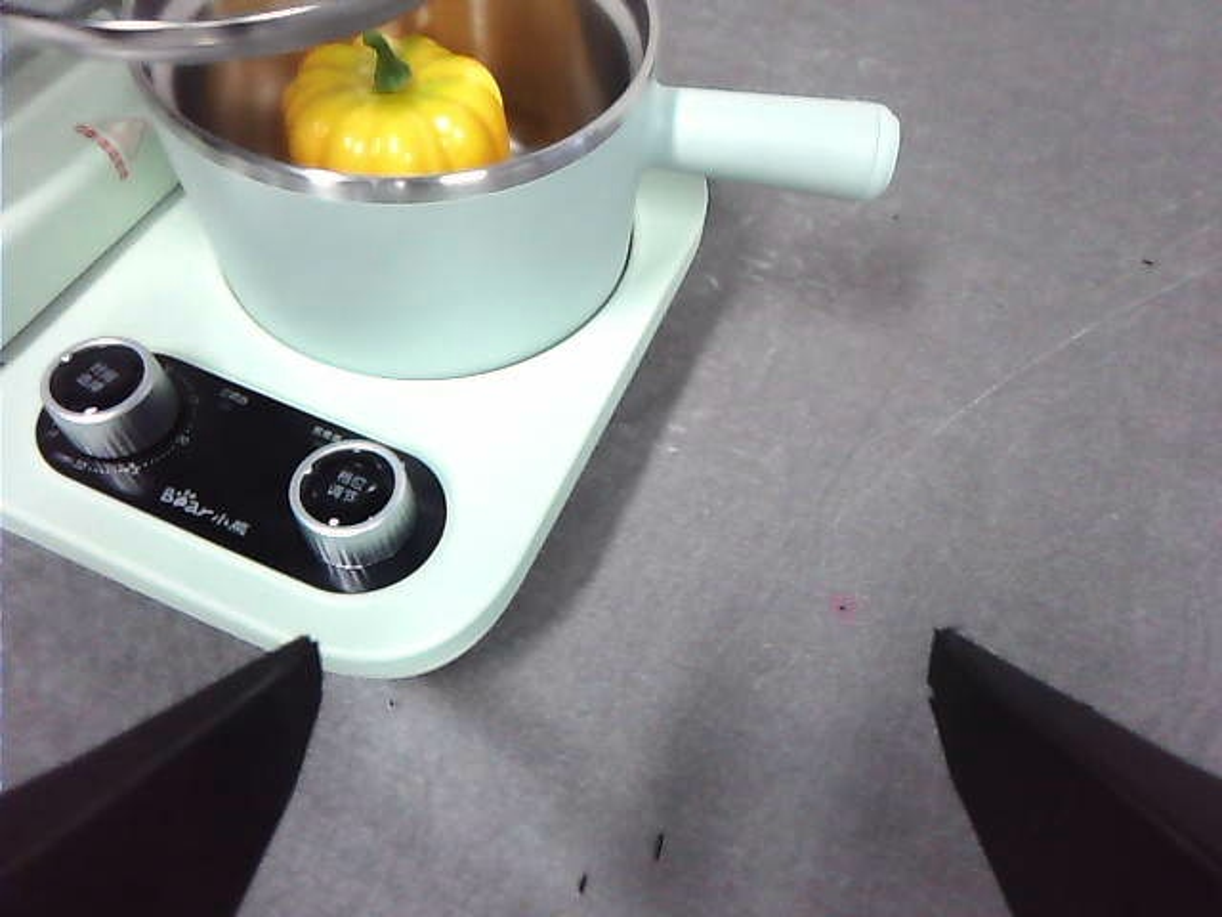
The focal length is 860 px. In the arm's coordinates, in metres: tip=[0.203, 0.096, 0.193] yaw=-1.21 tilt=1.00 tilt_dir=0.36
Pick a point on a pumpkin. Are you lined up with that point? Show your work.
Pumpkin: at (396, 107)
Spot straight below the gripper: (615, 892)
Error right in the image ≈ -0.078 m
Error up in the image ≈ 0.214 m
Image right, in the arm's axes = (cos(yaw), sin(yaw)) = (cos(-1.21), sin(-1.21)) = (0.353, -0.936)
Image up, in the arm's axes = (-sin(yaw), cos(yaw)) = (0.936, 0.353)
Move = error right × image right + error up × image up = -0.078 × (0.353, -0.936) + 0.214 × (0.936, 0.353) = (0.173, 0.149) m
Target = tip + move = (0.203, 0.096) + (0.173, 0.149) = (0.376, 0.245) m
Distance to move = √(0.173² + 0.149²) = 0.228 m
Lined up (within 0.02 m)? 0.228 ≥ 0.02, so no
